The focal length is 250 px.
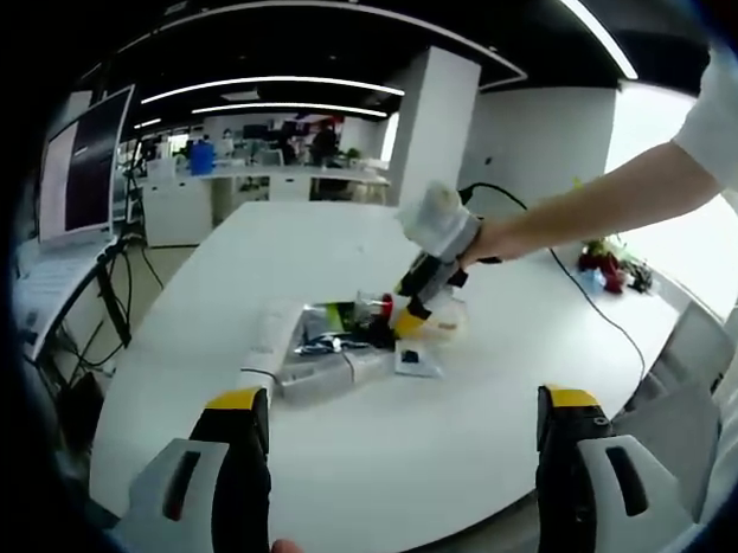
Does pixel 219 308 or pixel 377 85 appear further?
pixel 377 85

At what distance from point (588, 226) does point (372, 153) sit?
235.07 inches

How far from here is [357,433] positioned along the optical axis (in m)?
0.21

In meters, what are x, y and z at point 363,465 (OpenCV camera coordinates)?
(-0.010, 0.171, 0.180)

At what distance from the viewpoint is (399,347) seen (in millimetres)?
329

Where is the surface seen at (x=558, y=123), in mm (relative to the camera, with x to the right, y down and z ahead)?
(1984, -1707, 1744)

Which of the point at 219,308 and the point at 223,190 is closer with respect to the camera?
the point at 219,308

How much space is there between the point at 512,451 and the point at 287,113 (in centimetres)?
614.9

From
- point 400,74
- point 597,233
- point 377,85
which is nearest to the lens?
point 597,233

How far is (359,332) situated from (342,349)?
0.04 meters

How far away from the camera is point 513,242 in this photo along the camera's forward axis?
0.801 ft

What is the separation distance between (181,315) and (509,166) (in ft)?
10.82

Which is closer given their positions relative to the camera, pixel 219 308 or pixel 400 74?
pixel 219 308

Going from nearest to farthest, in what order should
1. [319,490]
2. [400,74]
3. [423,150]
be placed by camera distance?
[319,490] < [423,150] < [400,74]

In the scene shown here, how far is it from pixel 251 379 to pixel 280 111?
19.675ft

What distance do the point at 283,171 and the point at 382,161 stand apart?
275.4 cm

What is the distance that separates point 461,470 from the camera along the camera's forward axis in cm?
17.5

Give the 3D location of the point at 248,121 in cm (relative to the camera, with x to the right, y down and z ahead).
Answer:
(-281.1, -345.8, 436.1)

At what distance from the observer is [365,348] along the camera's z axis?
32.4 cm

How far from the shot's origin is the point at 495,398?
25.8 cm

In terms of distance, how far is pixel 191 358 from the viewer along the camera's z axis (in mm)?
253

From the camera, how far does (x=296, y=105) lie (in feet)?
14.68

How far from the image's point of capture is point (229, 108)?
13.238 feet
